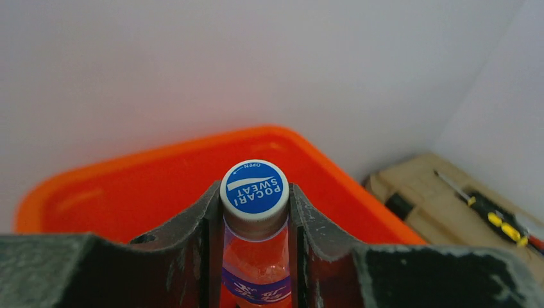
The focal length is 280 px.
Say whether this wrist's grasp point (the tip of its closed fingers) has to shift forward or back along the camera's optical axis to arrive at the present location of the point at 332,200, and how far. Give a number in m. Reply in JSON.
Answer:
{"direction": "forward", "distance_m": 0.175}

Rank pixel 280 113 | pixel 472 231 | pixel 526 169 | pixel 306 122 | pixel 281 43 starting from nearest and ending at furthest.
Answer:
pixel 281 43 → pixel 280 113 → pixel 306 122 → pixel 472 231 → pixel 526 169

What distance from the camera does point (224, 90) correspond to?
33.8 centimetres

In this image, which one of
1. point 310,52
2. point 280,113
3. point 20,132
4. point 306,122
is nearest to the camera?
point 20,132

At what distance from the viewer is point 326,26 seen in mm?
354

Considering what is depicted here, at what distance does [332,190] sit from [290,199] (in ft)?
0.70

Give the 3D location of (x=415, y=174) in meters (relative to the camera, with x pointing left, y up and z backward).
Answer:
(-0.319, -0.042, -0.609)

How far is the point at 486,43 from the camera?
0.56 metres

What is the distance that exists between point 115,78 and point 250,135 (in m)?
0.16

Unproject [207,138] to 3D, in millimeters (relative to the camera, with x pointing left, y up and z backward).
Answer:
(78, 21, -338)

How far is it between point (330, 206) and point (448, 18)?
39.3 cm

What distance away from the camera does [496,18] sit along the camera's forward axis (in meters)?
0.53

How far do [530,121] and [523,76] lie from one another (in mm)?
92

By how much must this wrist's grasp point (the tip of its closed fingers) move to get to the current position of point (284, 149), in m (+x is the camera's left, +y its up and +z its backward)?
(-0.024, 0.026, -0.222)

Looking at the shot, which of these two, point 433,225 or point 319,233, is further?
point 433,225

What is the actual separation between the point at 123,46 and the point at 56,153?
0.13 m

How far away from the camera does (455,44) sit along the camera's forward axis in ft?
1.68

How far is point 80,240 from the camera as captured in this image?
3.4cm

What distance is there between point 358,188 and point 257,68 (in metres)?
0.19

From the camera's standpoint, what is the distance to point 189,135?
0.35 metres

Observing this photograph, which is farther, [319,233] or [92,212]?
[92,212]

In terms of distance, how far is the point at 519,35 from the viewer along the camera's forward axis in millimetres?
549

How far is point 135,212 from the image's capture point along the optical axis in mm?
310

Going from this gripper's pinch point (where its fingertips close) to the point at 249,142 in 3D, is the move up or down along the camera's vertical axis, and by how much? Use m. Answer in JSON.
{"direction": "up", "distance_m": 0.035}

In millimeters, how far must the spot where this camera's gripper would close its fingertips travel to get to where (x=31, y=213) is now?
208

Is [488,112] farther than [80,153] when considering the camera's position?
Yes

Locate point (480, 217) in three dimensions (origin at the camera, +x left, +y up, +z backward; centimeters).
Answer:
(-40.3, -12.0, -52.7)
